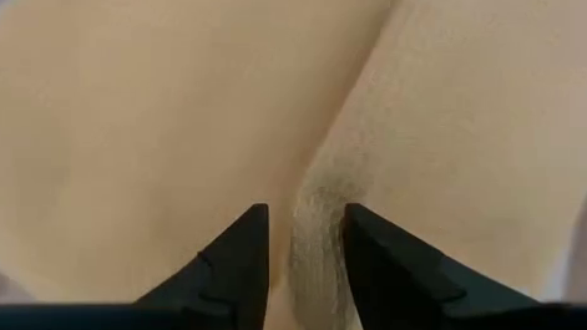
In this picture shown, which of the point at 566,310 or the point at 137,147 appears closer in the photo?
the point at 566,310

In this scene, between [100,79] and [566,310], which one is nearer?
[566,310]

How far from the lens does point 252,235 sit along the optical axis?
0.274 ft

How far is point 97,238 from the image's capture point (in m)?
0.14

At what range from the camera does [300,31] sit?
0.14m

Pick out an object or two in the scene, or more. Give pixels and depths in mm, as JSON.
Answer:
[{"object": "towel", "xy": [121, 115], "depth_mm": 141}]

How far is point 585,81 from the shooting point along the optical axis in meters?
0.16

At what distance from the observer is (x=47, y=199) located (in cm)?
13.9

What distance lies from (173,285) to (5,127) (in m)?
0.12

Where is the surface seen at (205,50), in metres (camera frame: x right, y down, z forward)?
(-0.032, -0.041, 0.143)

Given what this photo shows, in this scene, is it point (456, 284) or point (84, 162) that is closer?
point (456, 284)

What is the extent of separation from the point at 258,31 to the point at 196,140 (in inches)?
1.78

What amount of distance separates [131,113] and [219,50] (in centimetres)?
3.9

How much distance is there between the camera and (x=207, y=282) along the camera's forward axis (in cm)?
6.3

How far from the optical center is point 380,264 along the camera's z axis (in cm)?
8.1

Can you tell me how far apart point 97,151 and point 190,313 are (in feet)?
0.40

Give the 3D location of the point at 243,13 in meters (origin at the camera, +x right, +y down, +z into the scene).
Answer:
(-0.018, -0.055, 0.145)

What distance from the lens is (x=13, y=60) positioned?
14.0 centimetres
